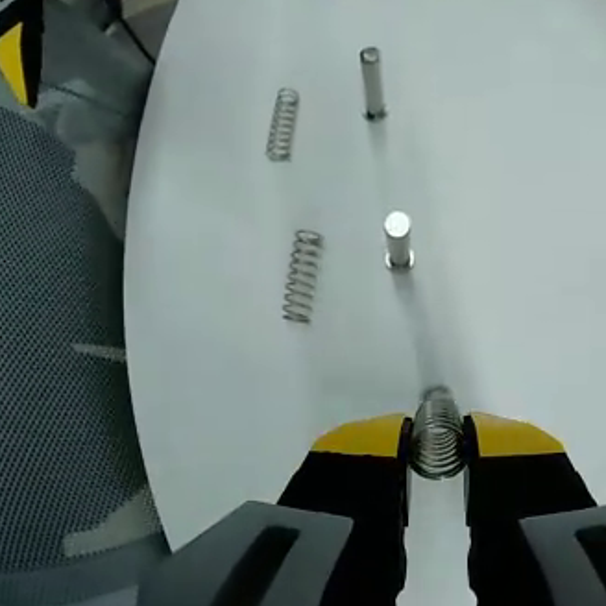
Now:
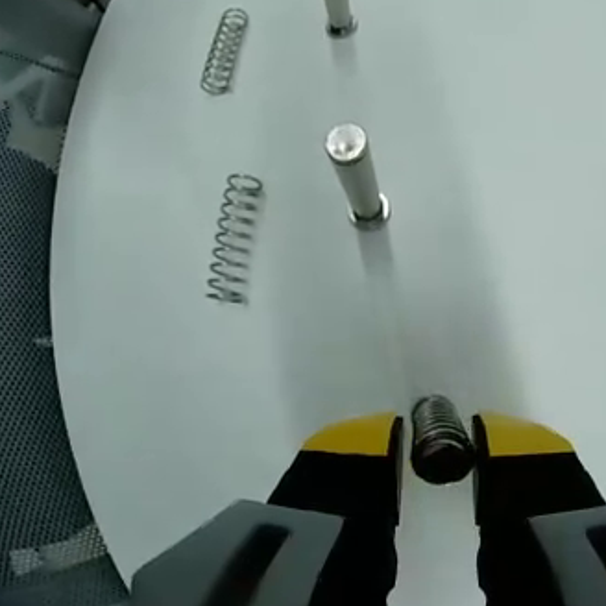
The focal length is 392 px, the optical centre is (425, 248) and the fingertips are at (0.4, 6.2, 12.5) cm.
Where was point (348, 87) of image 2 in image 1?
[384, 162]
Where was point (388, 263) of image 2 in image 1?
[415, 297]
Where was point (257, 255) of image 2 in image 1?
[319, 289]
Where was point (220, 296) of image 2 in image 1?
[292, 317]
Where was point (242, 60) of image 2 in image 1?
[296, 132]
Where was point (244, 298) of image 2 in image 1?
[310, 321]
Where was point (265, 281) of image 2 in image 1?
[324, 309]
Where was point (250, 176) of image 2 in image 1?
[312, 231]
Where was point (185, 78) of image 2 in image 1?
[246, 143]
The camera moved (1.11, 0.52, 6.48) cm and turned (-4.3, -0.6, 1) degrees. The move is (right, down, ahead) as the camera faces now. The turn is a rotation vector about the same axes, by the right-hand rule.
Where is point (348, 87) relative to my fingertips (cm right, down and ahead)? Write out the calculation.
In image 1: (384, 162)
Lens distortion: too large to triangulate
Depth by eye ~ 16.7 cm
Right of the camera ~ -3.5 cm
Down from the camera ~ -7.4 cm
From the fingertips = (right, down, depth) - fingertips = (-3.5, -7.4, 16.7) - (0.4, 6.2, 12.5) = (-3.9, -13.6, 4.2) cm
Between the fingers? no
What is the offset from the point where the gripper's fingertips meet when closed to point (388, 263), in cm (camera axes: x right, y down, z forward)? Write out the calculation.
In image 1: (415, 297)
Lens distortion: small
With the camera's turn undone = (415, 297) rotated by (4.3, 0.6, -1) degrees = (420, 267)
Shift in x = 420 - 388 = 32 px
Pixels from centre = 420 - 425 = -5 px
Depth = (focal length * move right - pixels from centre * move ahead) / shift = (392 * 1.11 - (-5) * 6.48) / 32 = (435.12 - (-32.4)) / 32 = 467.52 / 32 = 14.6 cm
Right of the camera = (x - centre x) * depth / focal length = (388 - 425) * 14.6 / 392 = -1.4 cm
Down from the camera = (y - centre y) * depth / focal length = (263 - 248) * 14.6 / 392 = 0.6 cm
From the fingertips = (right, down, depth) - fingertips = (-1.4, 0.6, 14.6) - (0.4, 6.2, 12.5) = (-1.8, -5.6, 2.1) cm
Between the fingers? no
